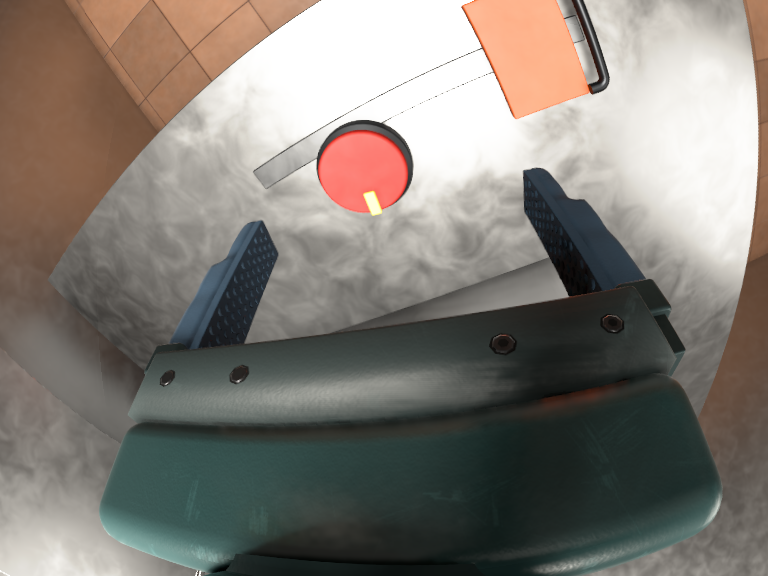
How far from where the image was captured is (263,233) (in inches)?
5.96

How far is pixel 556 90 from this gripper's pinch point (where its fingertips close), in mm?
285

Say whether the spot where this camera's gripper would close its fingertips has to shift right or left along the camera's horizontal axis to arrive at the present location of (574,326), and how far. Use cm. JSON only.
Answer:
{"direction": "right", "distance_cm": 3.0}

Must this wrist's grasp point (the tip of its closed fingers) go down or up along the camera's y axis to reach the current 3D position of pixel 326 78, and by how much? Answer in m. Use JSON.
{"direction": "up", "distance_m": 0.195}

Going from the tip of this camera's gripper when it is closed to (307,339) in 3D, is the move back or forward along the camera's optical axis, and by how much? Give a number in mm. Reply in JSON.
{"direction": "back", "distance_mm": 78}

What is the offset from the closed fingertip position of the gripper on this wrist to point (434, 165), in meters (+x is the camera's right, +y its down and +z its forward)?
(0.056, -0.112, 0.259)

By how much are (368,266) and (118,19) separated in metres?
1.50

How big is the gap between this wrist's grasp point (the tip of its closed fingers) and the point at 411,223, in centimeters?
32.0

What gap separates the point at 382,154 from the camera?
1.214 feet

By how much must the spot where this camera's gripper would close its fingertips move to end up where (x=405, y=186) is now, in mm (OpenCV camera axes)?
(21, -82, 247)

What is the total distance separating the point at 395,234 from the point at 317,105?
19.4 cm

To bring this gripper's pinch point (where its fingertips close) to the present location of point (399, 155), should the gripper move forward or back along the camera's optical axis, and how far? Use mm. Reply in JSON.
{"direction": "forward", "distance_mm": 220}

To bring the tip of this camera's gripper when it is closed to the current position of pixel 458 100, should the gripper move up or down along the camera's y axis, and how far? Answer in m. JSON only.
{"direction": "up", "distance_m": 0.171}

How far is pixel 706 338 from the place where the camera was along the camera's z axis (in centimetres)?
56.5

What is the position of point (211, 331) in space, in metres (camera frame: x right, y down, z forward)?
(-0.054, 0.014, 0.105)

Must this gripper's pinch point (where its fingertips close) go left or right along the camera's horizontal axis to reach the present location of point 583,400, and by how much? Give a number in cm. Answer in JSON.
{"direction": "right", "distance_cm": 2.6}

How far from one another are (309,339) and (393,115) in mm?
358

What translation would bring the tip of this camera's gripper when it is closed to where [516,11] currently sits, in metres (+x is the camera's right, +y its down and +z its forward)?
(0.120, -0.226, 0.108)

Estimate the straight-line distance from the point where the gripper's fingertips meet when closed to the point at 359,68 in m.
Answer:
0.28

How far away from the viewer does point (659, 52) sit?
0.27 metres
